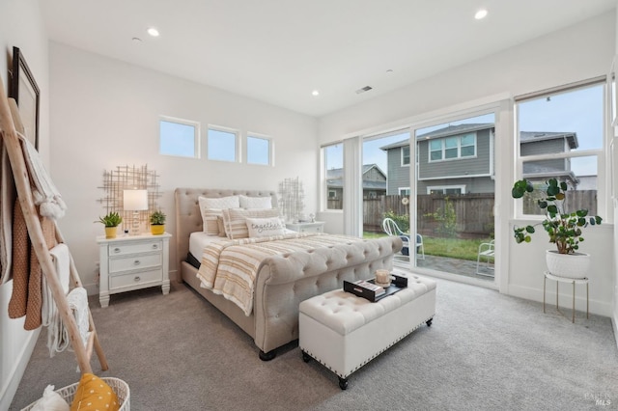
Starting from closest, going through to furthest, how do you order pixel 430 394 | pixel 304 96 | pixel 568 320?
pixel 430 394 → pixel 568 320 → pixel 304 96

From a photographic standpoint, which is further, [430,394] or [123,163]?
[123,163]

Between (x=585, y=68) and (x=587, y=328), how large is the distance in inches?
99.9

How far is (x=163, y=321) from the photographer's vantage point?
246 cm

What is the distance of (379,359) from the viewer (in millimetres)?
1863

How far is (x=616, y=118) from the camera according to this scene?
6.50 feet

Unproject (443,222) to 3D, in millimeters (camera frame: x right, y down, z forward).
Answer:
(1986, 249, 3873)

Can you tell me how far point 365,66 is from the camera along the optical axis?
353 centimetres

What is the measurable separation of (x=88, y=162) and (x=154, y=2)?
1.97 meters

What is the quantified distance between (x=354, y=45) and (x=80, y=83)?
326 centimetres

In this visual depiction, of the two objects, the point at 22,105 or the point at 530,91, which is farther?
the point at 530,91

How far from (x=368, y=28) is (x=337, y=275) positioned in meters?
2.54

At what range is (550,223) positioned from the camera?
2.55 m

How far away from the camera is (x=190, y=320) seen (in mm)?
2475

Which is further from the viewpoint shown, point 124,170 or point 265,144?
point 265,144

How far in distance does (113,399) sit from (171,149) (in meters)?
3.36

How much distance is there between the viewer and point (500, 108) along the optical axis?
10.5 feet

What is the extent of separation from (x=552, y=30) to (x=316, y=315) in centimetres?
382

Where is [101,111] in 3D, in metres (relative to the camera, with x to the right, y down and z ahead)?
(-2.54, -1.16, 3.23)

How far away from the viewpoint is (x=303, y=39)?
2.95m

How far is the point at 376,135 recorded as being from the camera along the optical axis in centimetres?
470

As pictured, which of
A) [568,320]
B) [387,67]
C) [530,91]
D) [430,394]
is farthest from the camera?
[387,67]

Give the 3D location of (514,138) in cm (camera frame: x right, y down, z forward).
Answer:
(245, -80, 314)
